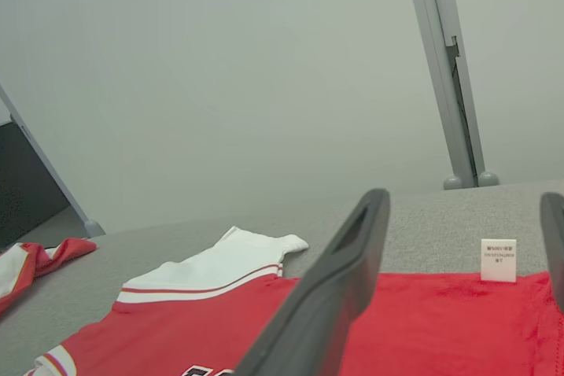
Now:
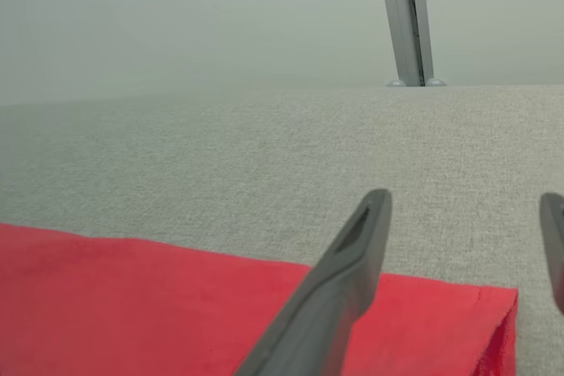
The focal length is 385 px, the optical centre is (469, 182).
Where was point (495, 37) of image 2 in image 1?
[537, 131]
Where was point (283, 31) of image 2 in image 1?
[353, 146]
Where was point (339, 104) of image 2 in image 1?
[421, 211]
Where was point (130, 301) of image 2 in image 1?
out of view
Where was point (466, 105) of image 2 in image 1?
[529, 203]
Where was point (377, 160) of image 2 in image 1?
[467, 260]
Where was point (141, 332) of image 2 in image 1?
out of view
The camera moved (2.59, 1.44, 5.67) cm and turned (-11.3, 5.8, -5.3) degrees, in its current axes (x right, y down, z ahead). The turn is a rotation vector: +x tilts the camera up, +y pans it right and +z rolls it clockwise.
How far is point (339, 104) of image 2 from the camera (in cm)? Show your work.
In image 1: (421, 211)
Lens distortion: small
Without the rotation = (421, 211) rotated by (11.3, -5.8, 5.3) degrees = (381, 128)
Shift in x = 381 - 339 = 42 px
Pixels from centre = 381 - 469 = -88 px
Depth = (focal length × move right - pixels from centre × move ahead) / shift = (385 × 2.59 - (-88) × 5.67) / 42 = (997.15 - (-498.96)) / 42 = 1496.11 / 42 = 35.6 cm
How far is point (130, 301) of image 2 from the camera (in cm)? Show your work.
In image 1: out of view, so can't triangulate
Depth by eye ≈ 17.5 cm
